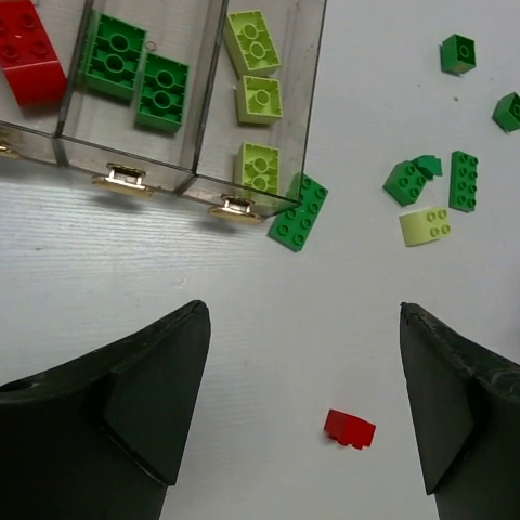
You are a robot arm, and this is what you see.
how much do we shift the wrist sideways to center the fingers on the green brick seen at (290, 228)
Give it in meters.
That's 0.019 m to the left.

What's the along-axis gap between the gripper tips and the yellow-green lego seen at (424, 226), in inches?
The yellow-green lego seen at (424, 226) is 8.7 in ahead.

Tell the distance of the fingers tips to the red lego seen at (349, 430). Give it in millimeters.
It measures 245 mm.

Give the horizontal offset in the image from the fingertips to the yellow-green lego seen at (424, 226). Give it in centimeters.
Should be 11.1 cm to the right.

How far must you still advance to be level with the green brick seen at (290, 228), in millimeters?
Something like 176 mm.

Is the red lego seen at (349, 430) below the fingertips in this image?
Yes.

